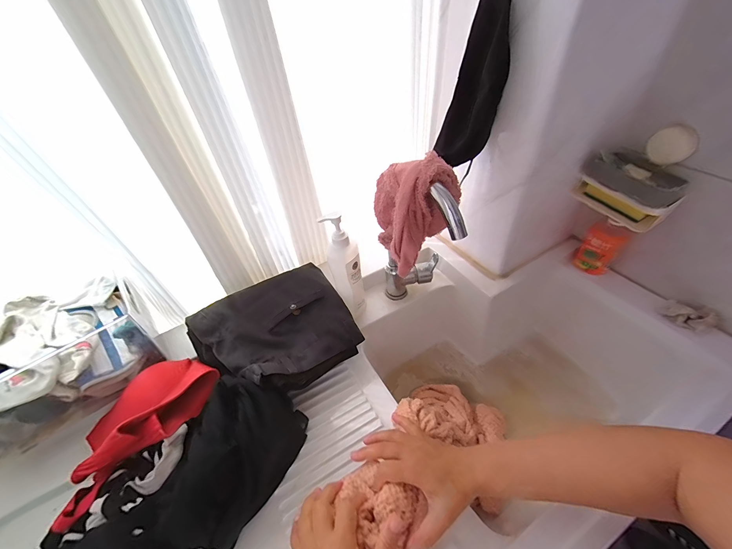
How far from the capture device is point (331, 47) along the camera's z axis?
0.61 metres

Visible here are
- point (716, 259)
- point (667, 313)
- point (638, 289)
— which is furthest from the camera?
point (638, 289)

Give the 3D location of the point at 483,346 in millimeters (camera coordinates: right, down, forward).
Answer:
(289, 178, 763)

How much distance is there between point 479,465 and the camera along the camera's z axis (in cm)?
36.2

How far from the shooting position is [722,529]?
0.793 feet

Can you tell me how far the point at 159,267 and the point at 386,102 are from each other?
538 millimetres

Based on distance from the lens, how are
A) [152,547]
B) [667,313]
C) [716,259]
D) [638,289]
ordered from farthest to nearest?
1. [638,289]
2. [667,313]
3. [716,259]
4. [152,547]

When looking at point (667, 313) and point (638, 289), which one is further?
point (638, 289)

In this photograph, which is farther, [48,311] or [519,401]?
[519,401]

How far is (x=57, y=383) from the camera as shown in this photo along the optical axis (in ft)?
1.56

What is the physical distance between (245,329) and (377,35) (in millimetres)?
573

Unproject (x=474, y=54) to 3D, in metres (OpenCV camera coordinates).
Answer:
(0.156, -0.317, 0.445)

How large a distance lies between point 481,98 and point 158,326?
29.53 inches

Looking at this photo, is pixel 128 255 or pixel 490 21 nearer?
pixel 490 21

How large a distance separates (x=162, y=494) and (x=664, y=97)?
104.3 cm

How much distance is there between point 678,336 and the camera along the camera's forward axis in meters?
0.54

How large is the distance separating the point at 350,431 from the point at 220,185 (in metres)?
0.46

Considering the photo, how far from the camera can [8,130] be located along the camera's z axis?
1.171ft

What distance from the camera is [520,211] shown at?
734 millimetres

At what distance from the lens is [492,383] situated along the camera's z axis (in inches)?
28.00

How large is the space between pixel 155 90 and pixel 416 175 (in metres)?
0.35

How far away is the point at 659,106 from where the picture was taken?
1.967 ft

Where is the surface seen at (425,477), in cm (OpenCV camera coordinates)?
(7.1, 24.2, 36.8)
